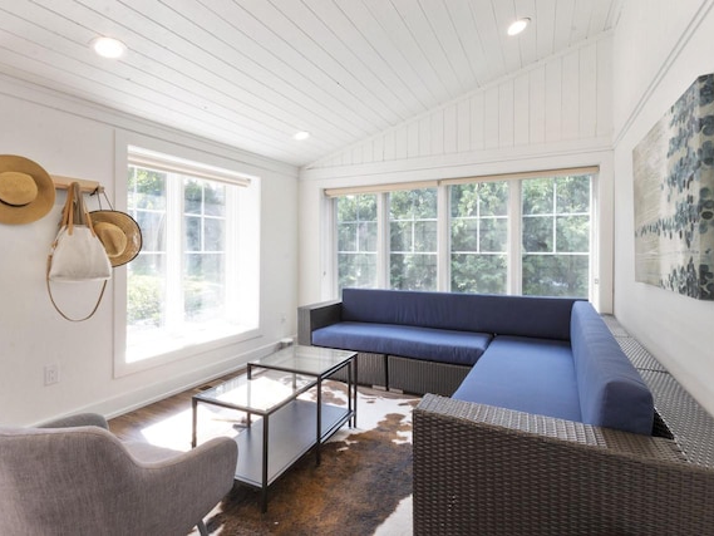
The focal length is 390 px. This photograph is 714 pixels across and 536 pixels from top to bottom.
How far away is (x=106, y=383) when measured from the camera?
8.71 ft

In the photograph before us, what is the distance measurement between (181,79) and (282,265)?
2220 mm

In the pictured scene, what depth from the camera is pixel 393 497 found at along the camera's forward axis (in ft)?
5.97

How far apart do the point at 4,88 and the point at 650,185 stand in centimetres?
343

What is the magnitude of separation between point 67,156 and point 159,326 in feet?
4.87

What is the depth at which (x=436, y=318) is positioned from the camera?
3.57 metres

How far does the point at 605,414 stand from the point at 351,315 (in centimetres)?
283

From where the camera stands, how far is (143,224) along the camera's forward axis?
3.08 metres

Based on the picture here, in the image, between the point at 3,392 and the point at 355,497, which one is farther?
the point at 3,392

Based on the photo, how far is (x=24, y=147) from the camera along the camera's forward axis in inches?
86.9

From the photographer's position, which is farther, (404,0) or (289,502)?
(404,0)

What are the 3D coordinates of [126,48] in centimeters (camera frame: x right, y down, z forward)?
(-123, -117, 207)

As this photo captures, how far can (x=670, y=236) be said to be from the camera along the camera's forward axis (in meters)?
1.61

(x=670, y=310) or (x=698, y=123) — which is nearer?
(x=698, y=123)

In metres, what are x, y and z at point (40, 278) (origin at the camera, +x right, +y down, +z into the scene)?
(-1.87, 0.06, 2.30)

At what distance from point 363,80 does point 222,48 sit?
1144 millimetres

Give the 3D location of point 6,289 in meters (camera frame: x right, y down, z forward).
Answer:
(-1.94, 0.12, 2.16)

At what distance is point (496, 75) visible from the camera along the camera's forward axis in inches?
136

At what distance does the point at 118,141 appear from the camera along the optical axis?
2695 millimetres

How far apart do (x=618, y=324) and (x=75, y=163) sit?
12.3 ft

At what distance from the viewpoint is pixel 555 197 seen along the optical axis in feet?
11.4

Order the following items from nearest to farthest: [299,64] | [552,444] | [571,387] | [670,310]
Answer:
[552,444] < [670,310] < [571,387] < [299,64]

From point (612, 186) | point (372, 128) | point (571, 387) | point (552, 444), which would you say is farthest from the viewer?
point (372, 128)
